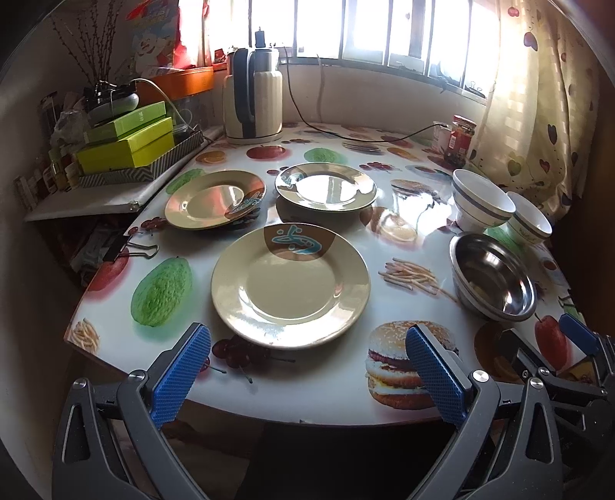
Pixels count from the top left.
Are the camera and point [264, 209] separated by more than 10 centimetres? Yes
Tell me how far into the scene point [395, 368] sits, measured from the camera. 16.6 centimetres
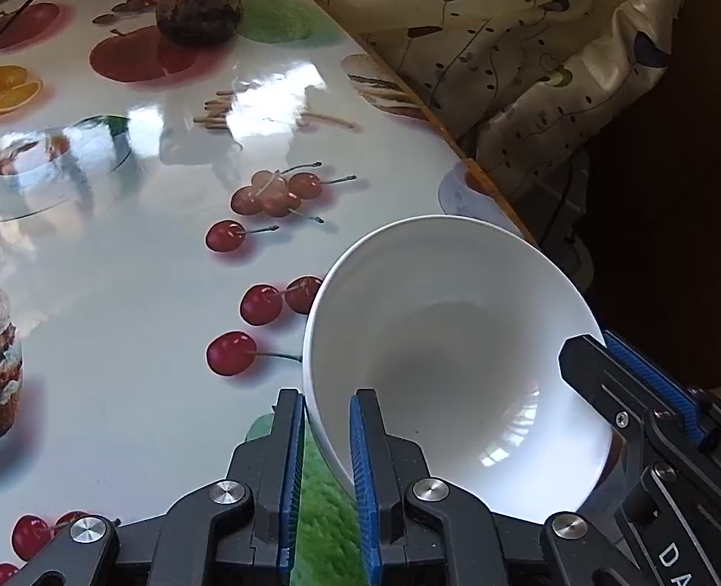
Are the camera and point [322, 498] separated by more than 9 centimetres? Yes
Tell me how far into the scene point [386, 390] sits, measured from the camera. 14.9 centimetres
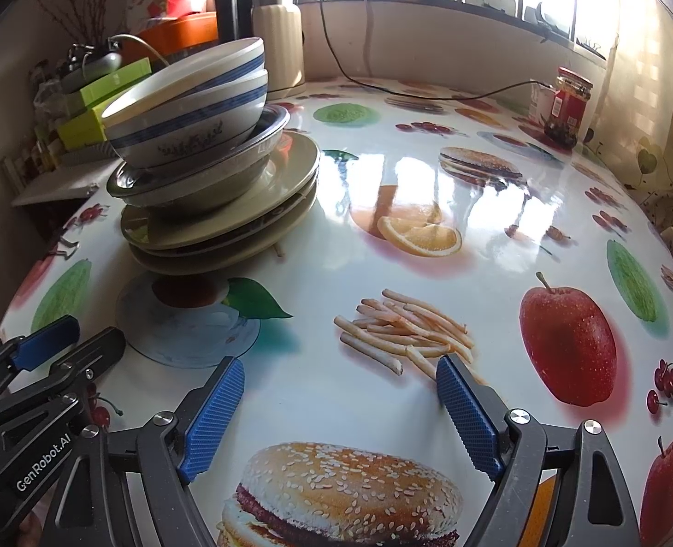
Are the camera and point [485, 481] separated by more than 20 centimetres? No
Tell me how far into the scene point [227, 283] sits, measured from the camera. 15.4 centimetres
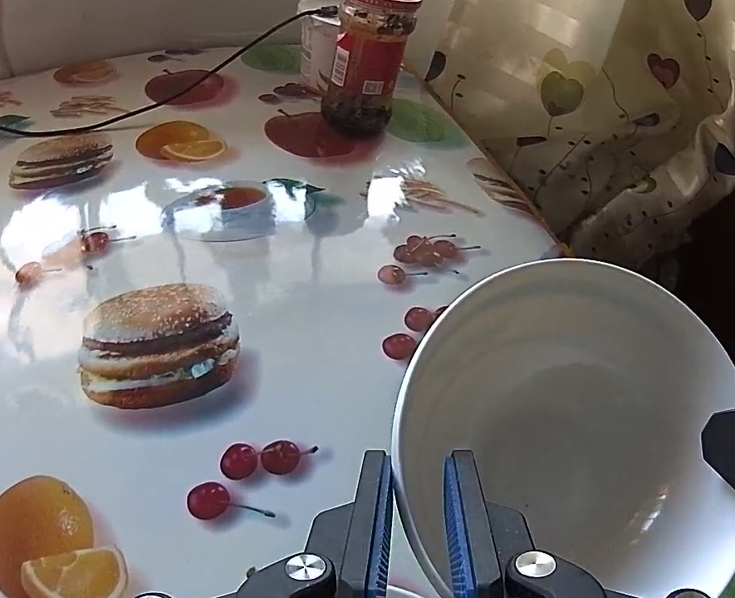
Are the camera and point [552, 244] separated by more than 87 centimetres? No
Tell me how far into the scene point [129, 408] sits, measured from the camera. 24.0 centimetres
